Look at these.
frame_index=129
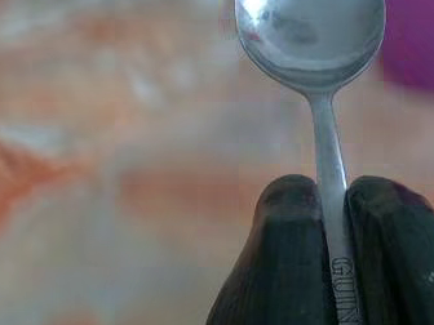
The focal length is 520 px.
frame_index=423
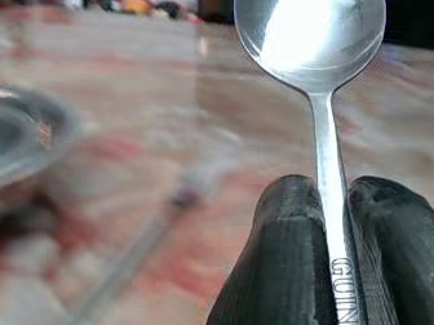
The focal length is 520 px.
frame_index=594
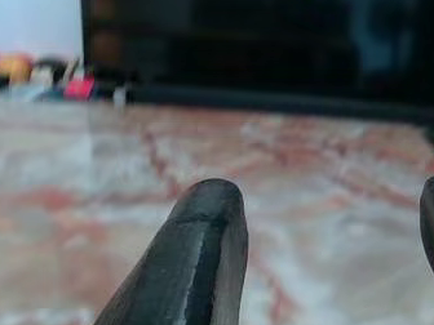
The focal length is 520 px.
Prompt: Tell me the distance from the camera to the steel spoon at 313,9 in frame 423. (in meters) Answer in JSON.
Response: {"estimate_m": 0.130}

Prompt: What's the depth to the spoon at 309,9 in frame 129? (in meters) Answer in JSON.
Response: {"estimate_m": 0.133}

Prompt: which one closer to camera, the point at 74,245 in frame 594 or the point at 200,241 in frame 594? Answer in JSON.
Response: {"estimate": "point at 200,241 in frame 594"}

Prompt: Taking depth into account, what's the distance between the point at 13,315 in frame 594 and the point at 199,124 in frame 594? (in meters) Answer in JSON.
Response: {"estimate_m": 0.455}

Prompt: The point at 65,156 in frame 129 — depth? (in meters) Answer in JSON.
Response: {"estimate_m": 0.186}

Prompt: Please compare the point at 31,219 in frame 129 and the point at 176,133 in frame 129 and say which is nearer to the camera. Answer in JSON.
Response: {"estimate": "point at 31,219 in frame 129"}

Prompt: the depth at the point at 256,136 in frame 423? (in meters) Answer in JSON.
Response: {"estimate_m": 0.430}

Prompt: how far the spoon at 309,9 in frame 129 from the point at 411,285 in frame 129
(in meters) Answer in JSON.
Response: {"estimate_m": 0.090}

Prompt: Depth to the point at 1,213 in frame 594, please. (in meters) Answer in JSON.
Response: {"estimate_m": 0.476}

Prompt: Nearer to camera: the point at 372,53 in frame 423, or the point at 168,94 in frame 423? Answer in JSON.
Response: {"estimate": "point at 372,53 in frame 423"}

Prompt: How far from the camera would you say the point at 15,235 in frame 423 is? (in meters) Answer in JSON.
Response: {"estimate_m": 0.276}

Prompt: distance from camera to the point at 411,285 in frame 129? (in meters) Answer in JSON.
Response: {"estimate_m": 0.062}

